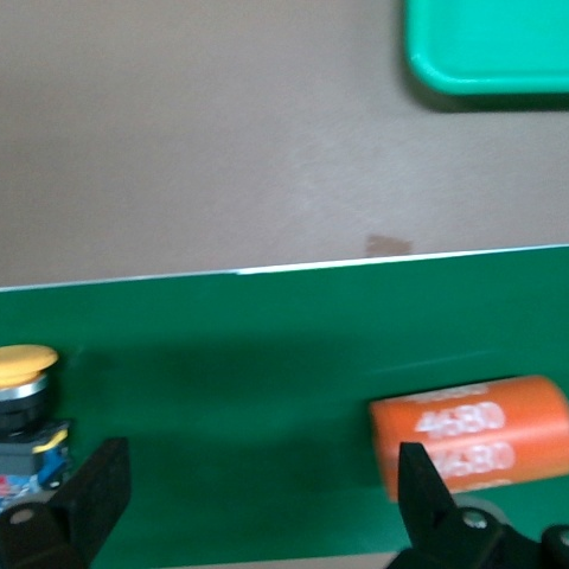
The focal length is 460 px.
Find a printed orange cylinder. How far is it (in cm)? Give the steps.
Position in the image: (473, 436)
Edge pixels: (468, 385), (485, 487)
Span in pixels = sqrt((485 - 468)^2 + (487 - 385)^2) = 103 px
Real span ≈ 4.6 cm
Distance = focal length * real span / span in pixels = 460 * 4.6 / 103 = 20.5 cm
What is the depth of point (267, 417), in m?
0.230
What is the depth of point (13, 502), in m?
0.210
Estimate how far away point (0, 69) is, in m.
0.291
